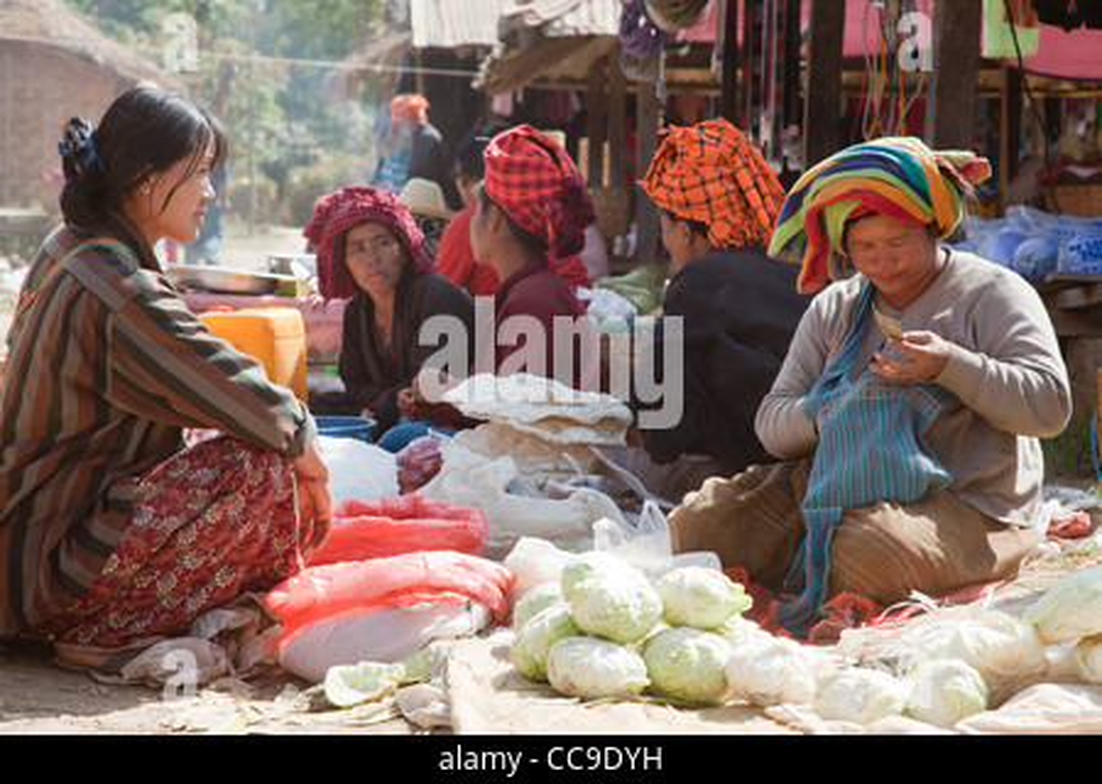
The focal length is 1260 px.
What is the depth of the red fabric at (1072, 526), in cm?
378.7
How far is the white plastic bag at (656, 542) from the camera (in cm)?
321.5
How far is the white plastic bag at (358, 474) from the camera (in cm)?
406.4
